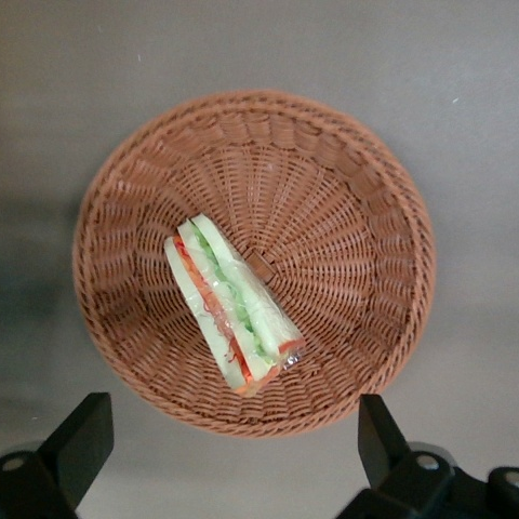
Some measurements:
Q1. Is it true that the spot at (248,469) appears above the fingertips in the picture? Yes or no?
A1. No.

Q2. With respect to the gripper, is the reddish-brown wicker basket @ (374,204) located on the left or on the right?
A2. right

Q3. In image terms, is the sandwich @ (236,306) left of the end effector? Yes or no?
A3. Yes.

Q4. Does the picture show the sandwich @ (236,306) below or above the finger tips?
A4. Above.

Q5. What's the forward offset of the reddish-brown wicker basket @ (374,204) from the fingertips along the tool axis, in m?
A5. 0.20

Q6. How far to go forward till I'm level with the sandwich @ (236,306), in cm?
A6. 14

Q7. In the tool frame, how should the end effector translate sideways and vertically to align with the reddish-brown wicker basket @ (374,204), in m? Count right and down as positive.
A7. 0.10, -0.07

